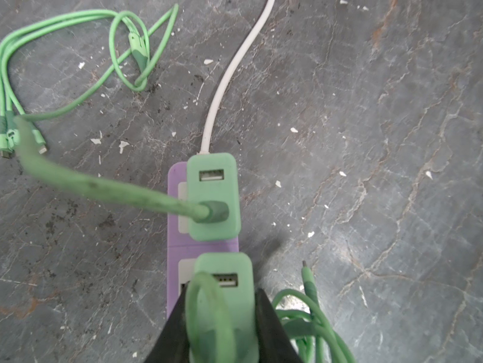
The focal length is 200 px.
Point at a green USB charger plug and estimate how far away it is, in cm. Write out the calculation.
Pixel: (211, 169)
Opposite edges: (187, 198), (238, 195)
Apparent size = √((238 − 187)² + (198 − 195)²) = 51 px
True size ≈ 2.4 cm
Depth = focal length × true size ÷ apparent size = 200 × 2.4 ÷ 51 = 9.4 cm
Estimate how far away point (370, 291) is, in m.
0.16
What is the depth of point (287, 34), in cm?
20.9
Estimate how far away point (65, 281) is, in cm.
16.1
